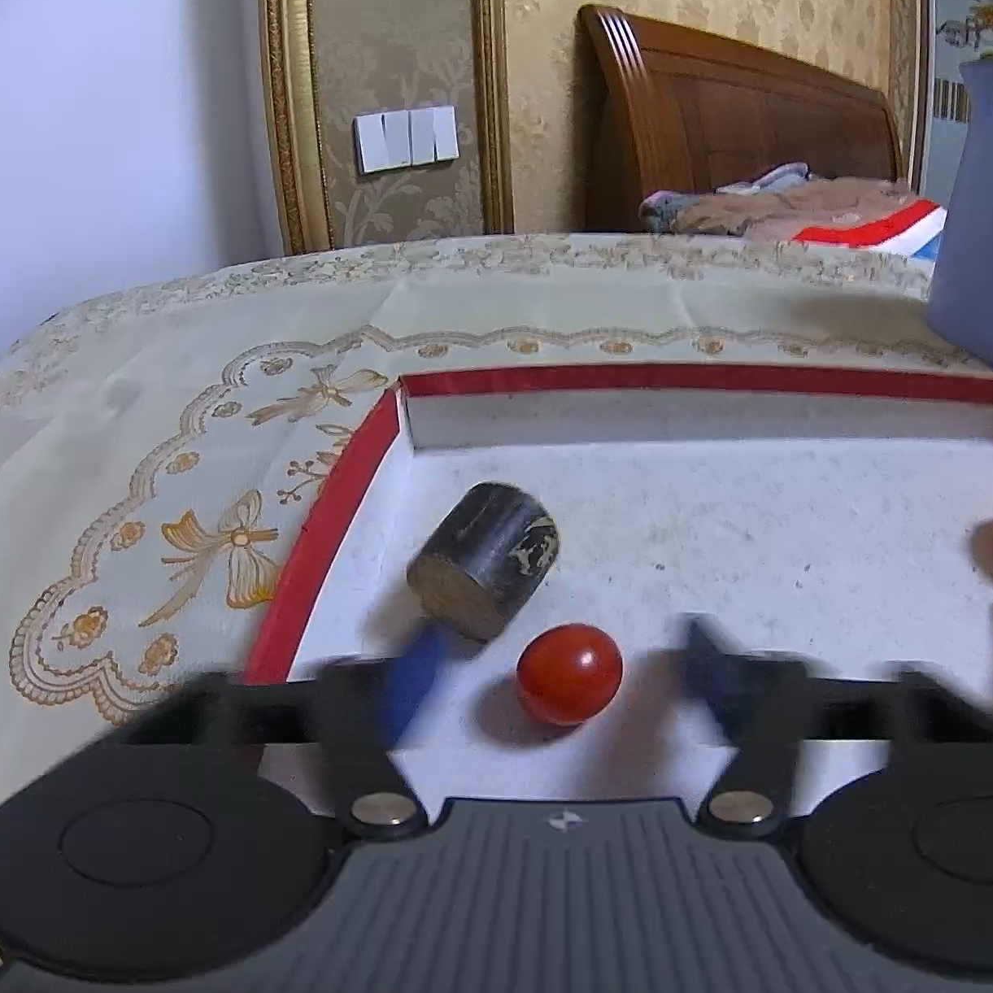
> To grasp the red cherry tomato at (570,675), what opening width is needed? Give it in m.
roughly 0.027 meters
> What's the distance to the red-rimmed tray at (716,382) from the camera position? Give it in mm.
I'd say 246 millimeters.
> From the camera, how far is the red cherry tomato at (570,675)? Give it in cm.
The depth is 13.7 centimeters.
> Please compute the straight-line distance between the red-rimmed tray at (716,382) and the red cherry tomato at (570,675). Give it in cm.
15.3 centimeters or so.
